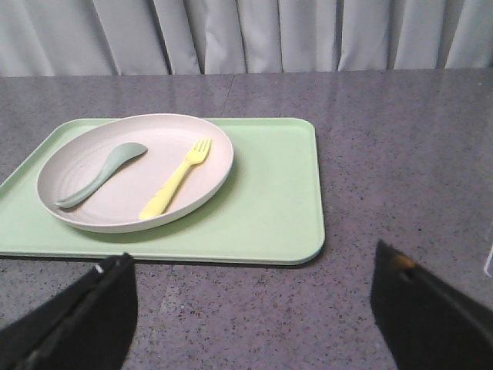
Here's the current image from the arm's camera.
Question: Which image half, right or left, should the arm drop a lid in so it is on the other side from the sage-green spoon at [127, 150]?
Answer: Right.

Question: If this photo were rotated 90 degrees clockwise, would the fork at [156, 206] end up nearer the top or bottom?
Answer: Top.

